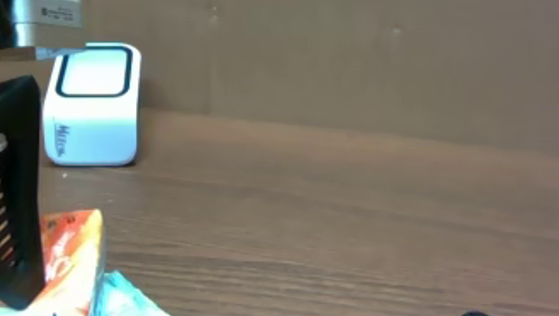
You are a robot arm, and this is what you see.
Could you estimate how much farther pixel (363,115) is from the camera than pixel (86,229) (cm)? Return JSON.
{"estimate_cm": 41.5}
Of pixel (94,238) and pixel (176,152), which sits deeper in the scene? Return JSON.
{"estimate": "pixel (176,152)"}
Between pixel (363,115) and pixel (86,229), how far is it (cm)? Return JSON.
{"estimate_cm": 45.4}
I'm trying to tell which is farther from the camera, pixel (522,156) or pixel (420,219). Return JSON.
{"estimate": "pixel (522,156)"}
How far apart, point to point, are pixel (288,91) and pixel (94,238) (cm)? Return JSON.
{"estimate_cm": 43.8}
distance pixel (420,219) and pixel (176,152)
(in cm) Return JSON.
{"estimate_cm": 23.6}
If I'm looking through this camera, how far away is pixel (288,91) (cm)? Return JSON.
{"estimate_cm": 63.0}
